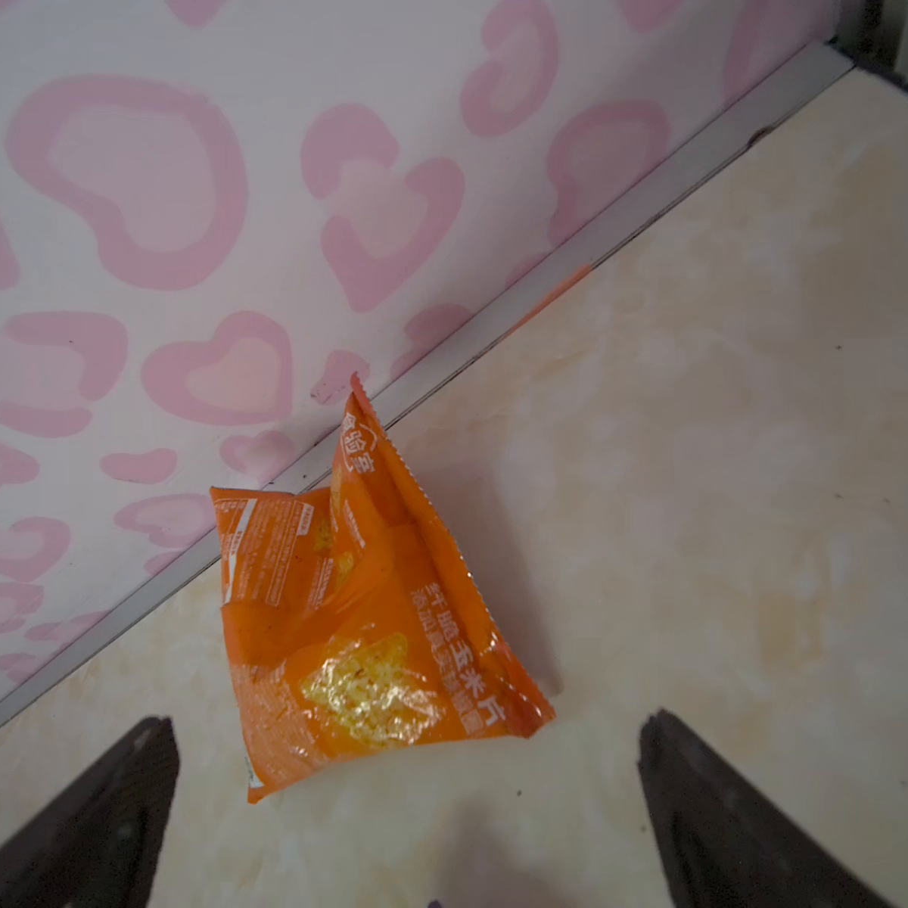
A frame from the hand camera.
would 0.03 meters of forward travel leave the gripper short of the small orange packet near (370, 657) yes
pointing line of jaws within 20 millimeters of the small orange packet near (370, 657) no
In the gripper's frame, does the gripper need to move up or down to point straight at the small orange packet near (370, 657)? down
